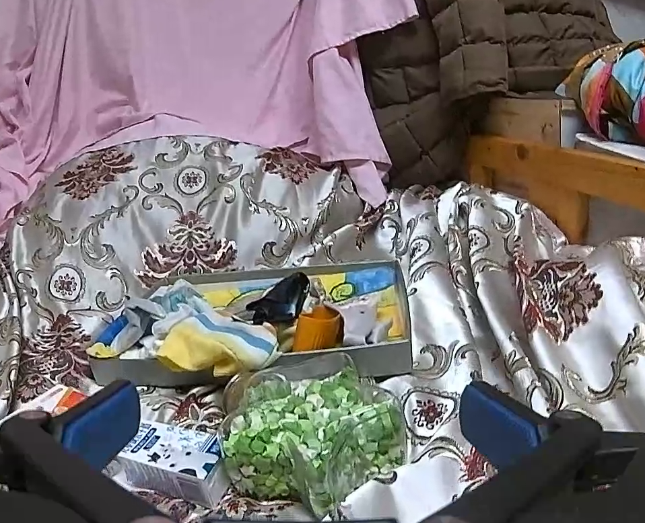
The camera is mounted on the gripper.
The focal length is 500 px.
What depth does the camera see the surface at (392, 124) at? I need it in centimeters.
Looks like 95.3 centimetres.

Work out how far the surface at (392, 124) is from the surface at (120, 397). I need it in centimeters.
Close to 90.8 centimetres.

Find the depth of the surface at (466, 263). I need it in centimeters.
62.8 centimetres from the camera.

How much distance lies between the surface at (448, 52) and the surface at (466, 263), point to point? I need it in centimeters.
roughly 43.1 centimetres

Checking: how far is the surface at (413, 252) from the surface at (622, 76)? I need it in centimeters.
About 39.1 centimetres apart.

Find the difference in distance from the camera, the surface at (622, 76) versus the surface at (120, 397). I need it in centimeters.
I'd say 42.5 centimetres.

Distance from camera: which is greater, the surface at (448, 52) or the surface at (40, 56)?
The surface at (40, 56) sits farther back.

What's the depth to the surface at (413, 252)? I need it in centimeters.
It's roughly 70.2 centimetres from the lens.

